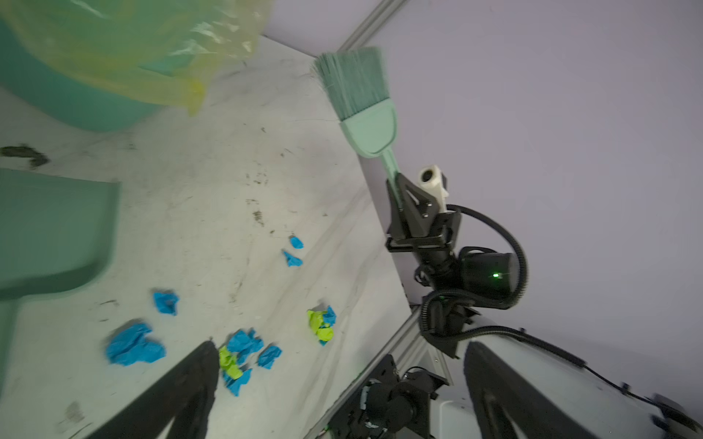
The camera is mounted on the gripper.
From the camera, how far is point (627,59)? 40.9 centimetres
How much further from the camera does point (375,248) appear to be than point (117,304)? 36.0 centimetres
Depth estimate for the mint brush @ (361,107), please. 27.9 centimetres
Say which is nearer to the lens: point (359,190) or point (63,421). point (63,421)
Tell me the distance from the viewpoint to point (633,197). 42.9 centimetres
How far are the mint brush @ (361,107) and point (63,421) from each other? 40.5 centimetres
